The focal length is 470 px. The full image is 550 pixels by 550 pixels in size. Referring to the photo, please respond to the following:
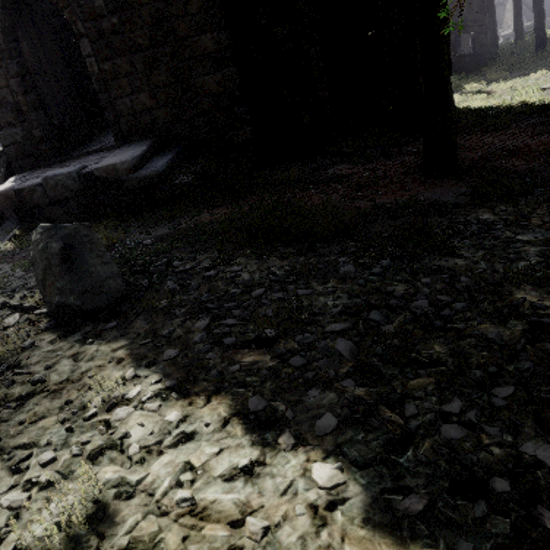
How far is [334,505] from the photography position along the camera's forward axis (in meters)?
2.20

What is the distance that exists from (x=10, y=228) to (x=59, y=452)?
7.82 meters

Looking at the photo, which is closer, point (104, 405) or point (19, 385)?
point (104, 405)

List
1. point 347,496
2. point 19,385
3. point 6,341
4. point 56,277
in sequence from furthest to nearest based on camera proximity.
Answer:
point 56,277, point 6,341, point 19,385, point 347,496

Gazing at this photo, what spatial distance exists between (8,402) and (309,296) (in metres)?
2.55

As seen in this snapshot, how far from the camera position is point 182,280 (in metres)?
5.14

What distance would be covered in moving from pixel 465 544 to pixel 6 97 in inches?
489

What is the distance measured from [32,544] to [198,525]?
0.81 meters

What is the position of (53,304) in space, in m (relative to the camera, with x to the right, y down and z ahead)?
(-2.18, 0.29, 4.52)

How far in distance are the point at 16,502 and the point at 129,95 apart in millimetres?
9978

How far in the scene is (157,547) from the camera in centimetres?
213

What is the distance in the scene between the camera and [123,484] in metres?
2.51

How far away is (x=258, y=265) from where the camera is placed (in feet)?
16.9

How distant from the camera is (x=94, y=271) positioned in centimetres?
473

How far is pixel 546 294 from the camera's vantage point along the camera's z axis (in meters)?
3.61

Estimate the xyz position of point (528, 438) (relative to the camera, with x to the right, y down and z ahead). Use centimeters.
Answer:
(126, 81, 240)

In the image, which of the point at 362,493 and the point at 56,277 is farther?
the point at 56,277

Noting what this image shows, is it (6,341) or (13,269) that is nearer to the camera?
(6,341)

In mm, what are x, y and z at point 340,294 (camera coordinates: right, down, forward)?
(566, 172, 4168)

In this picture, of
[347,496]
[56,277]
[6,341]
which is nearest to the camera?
[347,496]

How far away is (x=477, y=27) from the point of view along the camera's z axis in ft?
72.7

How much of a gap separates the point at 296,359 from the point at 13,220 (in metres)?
8.48

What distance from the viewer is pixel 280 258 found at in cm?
524
